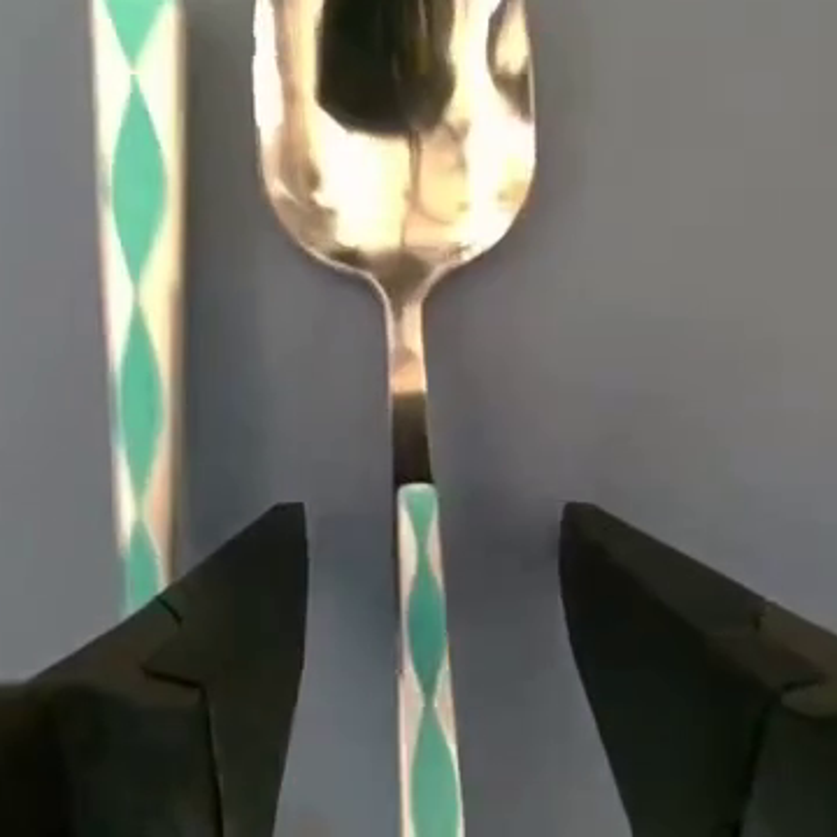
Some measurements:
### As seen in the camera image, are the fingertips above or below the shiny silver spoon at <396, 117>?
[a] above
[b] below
[b]

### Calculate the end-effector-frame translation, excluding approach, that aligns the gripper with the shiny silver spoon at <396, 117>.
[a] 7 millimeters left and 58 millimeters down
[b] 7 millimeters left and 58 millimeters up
[b]

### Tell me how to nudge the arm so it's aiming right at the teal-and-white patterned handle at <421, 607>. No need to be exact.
3 millimeters left and 10 millimeters down

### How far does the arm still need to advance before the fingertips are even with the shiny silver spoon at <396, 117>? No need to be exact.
16 millimeters

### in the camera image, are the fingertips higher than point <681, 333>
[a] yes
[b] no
[b]

